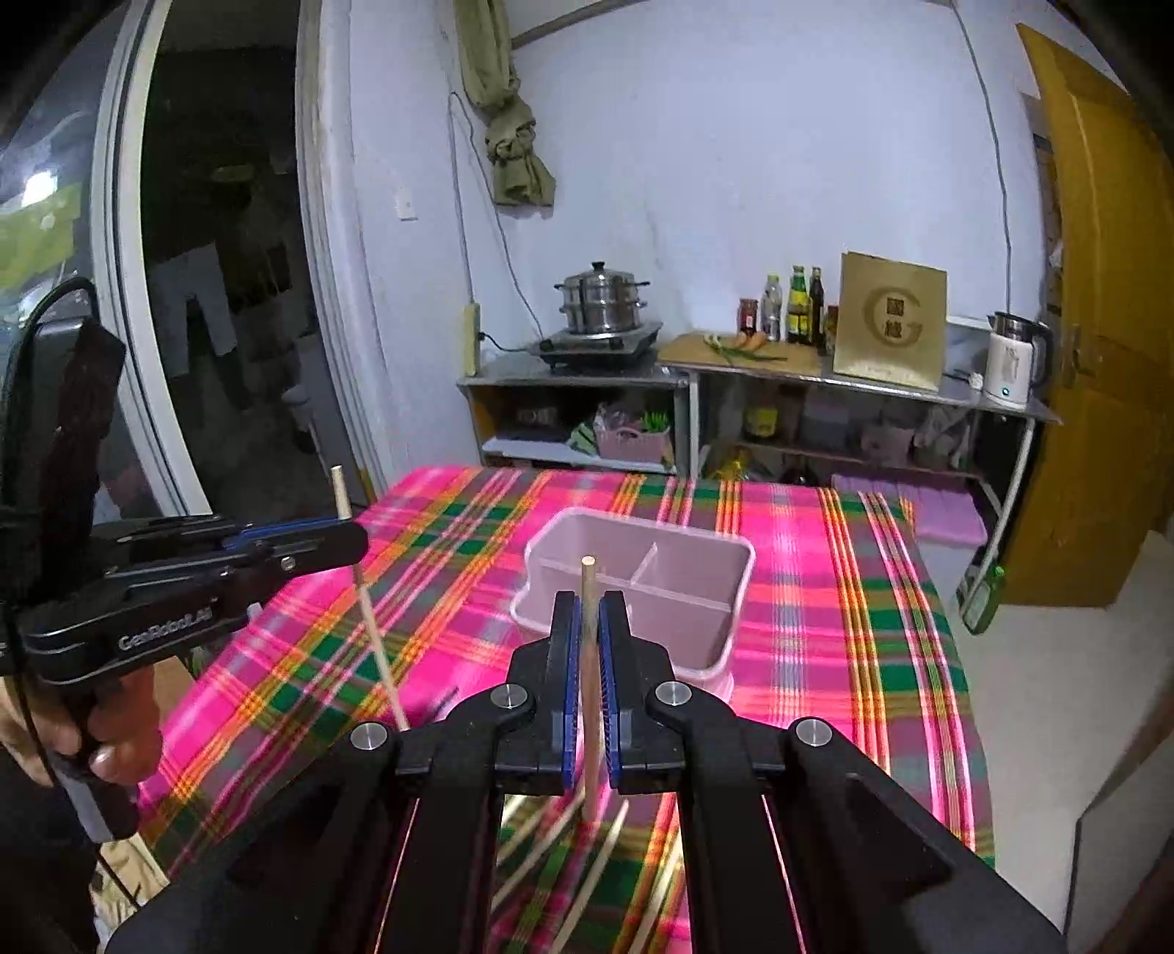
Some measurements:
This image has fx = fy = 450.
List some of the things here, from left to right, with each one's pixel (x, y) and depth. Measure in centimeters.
portable gas stove: [567, 348]; 126.2 cm
silver steamer pot: [600, 301]; 126.8 cm
pink plastic basket: [626, 444]; 130.8 cm
pink plastic basket: [684, 588]; 32.4 cm
wooden cutting board: [690, 349]; 121.2 cm
clear plastic bottle: [772, 300]; 130.3 cm
green bottle: [798, 321]; 128.1 cm
dark glass bottle: [816, 293]; 121.2 cm
gold paper bag: [891, 329]; 85.1 cm

